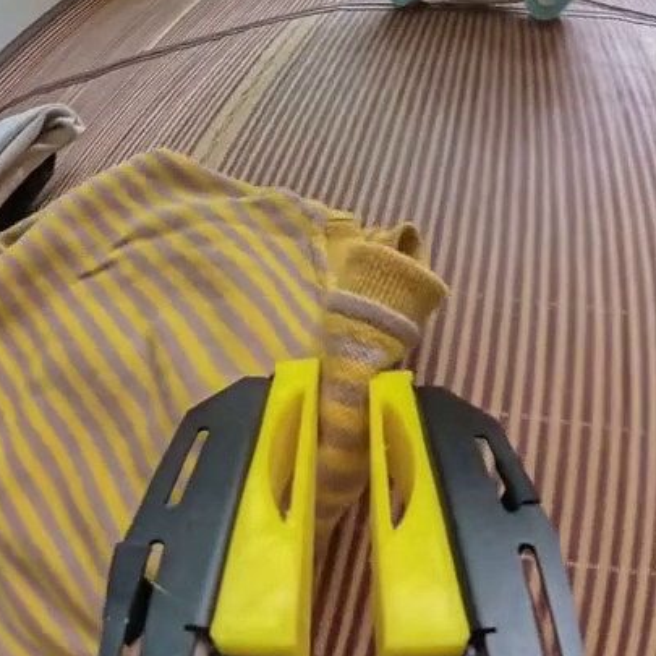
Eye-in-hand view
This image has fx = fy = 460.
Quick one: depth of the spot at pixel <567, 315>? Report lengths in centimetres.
Approximately 25.7 centimetres
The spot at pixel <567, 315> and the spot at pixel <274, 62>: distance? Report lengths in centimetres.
Approximately 45.7 centimetres
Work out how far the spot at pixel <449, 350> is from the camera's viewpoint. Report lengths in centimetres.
Approximately 26.6 centimetres
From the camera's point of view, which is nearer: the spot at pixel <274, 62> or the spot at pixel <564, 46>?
The spot at pixel <564, 46>
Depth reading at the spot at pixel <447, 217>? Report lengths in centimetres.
Approximately 32.1 centimetres
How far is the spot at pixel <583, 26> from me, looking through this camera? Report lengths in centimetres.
Approximately 43.9 centimetres
